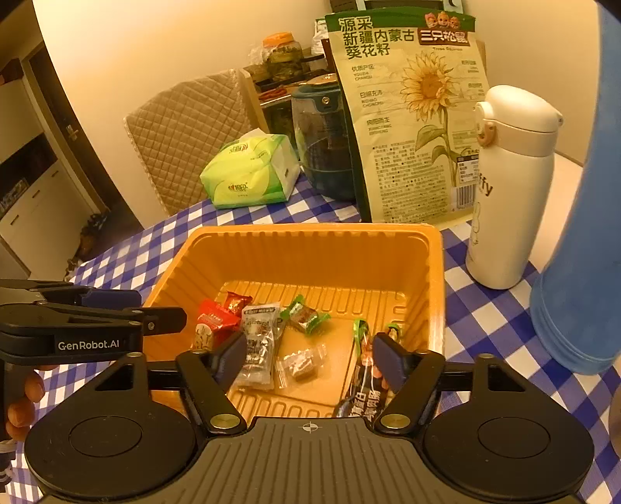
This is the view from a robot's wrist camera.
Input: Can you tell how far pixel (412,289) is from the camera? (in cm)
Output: Somewhere near 25.5 cm.
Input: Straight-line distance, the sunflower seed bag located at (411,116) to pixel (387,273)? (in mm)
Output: Straight line: 165 mm.
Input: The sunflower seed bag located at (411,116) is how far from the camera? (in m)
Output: 0.256 m.
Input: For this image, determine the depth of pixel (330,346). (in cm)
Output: Somewhere near 25.6 cm.
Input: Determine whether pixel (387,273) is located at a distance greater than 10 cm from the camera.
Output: yes
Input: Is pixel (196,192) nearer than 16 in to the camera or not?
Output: no
